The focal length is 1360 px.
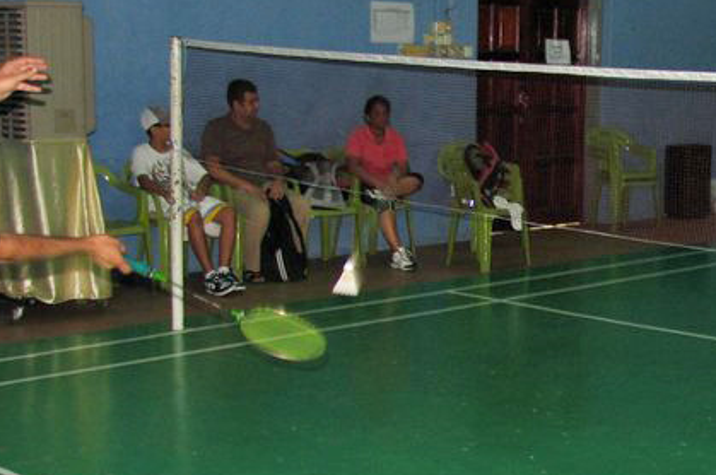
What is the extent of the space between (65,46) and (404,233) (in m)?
4.19

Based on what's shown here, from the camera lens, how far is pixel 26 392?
715 cm

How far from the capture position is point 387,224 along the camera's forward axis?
11188mm

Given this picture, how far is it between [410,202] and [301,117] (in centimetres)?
135

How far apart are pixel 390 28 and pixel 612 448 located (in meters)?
6.89

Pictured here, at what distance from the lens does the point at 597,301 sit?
9.76 meters

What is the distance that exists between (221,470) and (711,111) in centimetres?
1113

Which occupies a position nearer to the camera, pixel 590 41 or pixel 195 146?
pixel 195 146

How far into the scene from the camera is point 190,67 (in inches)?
436

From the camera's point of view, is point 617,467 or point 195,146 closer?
point 617,467

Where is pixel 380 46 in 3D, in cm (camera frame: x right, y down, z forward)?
(20, -172, 1226)

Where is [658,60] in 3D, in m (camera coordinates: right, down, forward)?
(3.38, -1.99, 15.17)

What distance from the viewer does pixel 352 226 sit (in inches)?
462

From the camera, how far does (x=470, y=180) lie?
1196 cm

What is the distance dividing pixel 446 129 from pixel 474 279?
246 centimetres

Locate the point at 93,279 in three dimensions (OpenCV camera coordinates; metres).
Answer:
(-1.73, 0.27, 9.03)

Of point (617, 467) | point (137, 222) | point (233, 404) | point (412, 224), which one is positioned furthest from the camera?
point (412, 224)

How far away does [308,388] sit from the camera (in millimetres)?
7209

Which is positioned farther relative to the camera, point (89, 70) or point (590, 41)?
point (590, 41)

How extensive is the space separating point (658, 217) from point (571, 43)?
6.86 feet

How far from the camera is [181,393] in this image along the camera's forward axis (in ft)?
23.3

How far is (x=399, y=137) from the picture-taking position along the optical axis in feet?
37.4

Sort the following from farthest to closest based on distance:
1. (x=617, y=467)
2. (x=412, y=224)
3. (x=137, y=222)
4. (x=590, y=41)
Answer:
(x=590, y=41)
(x=412, y=224)
(x=137, y=222)
(x=617, y=467)
